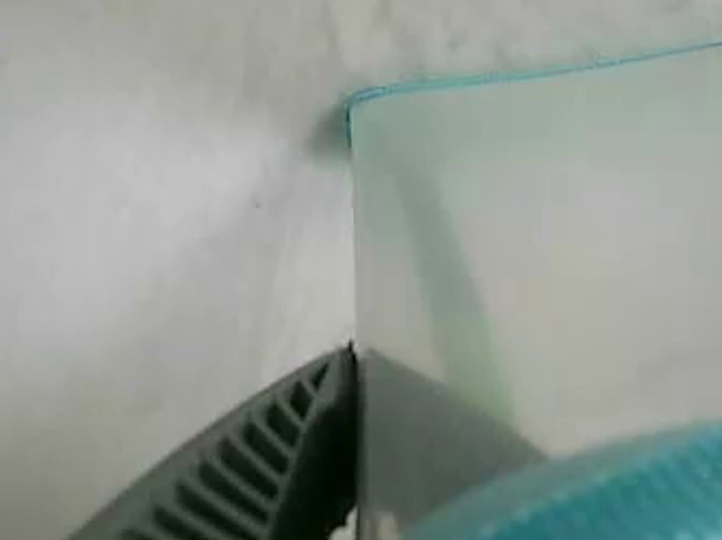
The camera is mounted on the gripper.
As far as I can tell, point (146, 441) is 27.8 cm from the camera.
As the crow flies, point (688, 135) to point (31, 404) is 19.0 cm.
Point (31, 404) appears at a camera distance of 27.9 cm.
The distance of point (46, 376) from point (146, 441) is about 3.3 cm.
The distance between the lens and point (187, 285) is 27.1 cm.
The depth of point (337, 126) is 26.2 cm.
